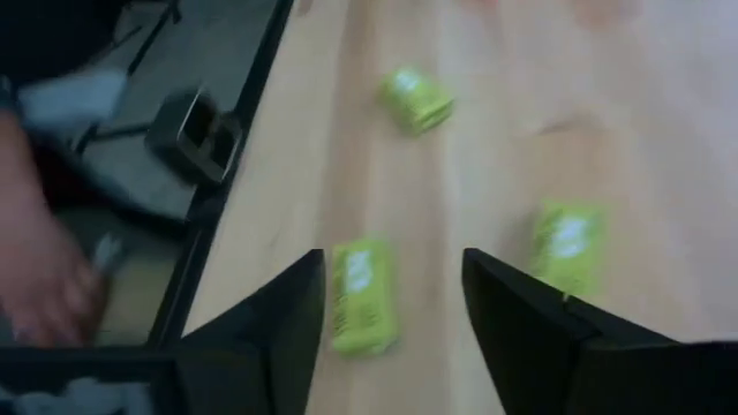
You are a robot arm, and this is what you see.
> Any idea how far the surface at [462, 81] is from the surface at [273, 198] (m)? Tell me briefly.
The surface at [462, 81] and the surface at [273, 198] sit about 0.146 m from each other.
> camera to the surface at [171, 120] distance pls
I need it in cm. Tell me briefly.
The estimated depth of the surface at [171, 120] from the camera is 21.6 cm.
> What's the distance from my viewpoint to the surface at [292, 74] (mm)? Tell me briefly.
Seen from the camera, the surface at [292, 74] lies at a depth of 304 mm.
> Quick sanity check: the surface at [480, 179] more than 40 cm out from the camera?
Nope
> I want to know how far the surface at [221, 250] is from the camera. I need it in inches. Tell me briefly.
Seen from the camera, the surface at [221, 250] lies at a depth of 8.8 in.
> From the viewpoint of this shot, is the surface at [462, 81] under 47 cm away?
Yep
